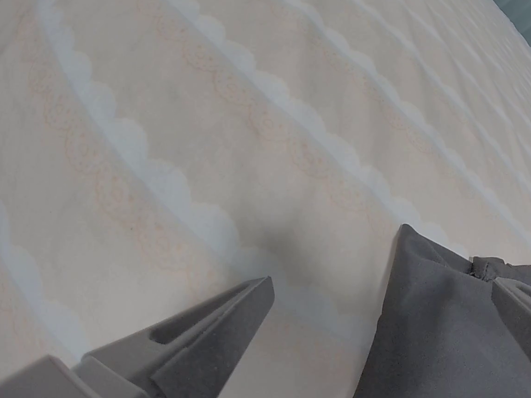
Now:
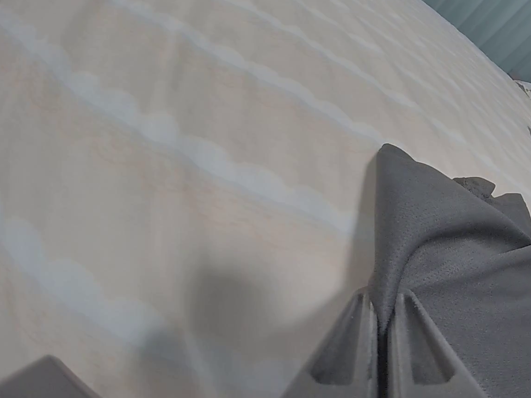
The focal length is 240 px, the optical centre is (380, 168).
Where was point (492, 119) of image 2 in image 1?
[485, 93]
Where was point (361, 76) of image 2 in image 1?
out of view
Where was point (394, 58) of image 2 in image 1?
out of view
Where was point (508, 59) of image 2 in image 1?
out of view
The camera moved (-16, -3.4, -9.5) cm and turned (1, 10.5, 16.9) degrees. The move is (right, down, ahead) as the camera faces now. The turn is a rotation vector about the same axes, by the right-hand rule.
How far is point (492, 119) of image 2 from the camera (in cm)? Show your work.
Match in image 1: (485, 93)
Lens distortion: too large to triangulate
Estimated depth ~ 42.5 cm
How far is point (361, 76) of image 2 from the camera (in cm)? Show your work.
Match in image 1: out of view, so can't triangulate
Estimated depth ~ 21.7 cm
